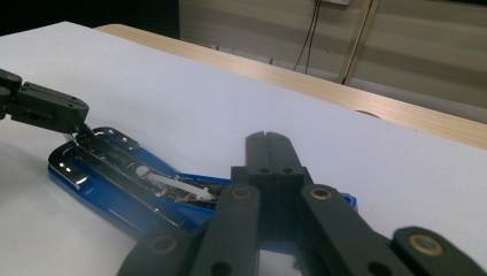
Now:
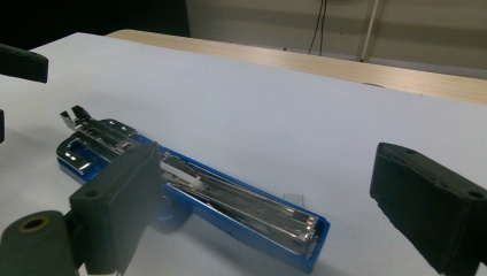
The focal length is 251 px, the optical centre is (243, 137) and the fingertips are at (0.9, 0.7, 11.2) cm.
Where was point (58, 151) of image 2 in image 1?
[50, 159]
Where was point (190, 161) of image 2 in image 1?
[199, 178]
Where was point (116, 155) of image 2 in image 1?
[123, 178]
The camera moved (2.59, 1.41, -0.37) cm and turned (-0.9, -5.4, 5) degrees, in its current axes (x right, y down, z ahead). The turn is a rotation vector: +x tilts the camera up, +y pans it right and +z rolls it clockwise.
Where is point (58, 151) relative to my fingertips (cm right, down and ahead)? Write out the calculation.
Match in image 1: (50, 159)
Lens distortion: small
Without the rotation = (50, 159) rotated by (0.9, 5.4, -5) degrees = (88, 168)
Parallax in x = 88 − 58 = 30 px
Pixels from centre = 88 − 243 = -155 px
Depth = (focal length × move right − pixels from centre × move ahead) ÷ parallax = (251 × 2.59 − (-155) × (-0.37)) ÷ 30 = (650.09 − 57.35) ÷ 30 = 592.74 ÷ 30 = 19.8 cm
Right of the camera ≈ -14.8 cm
Down from the camera ≈ 1.1 cm
From the fingertips = (right, down, depth) − fingertips = (-14.8, 1.1, 19.8) − (0.9, 0.7, 11.2) = (-15.7, 0.4, 8.6) cm
Between the fingers? no
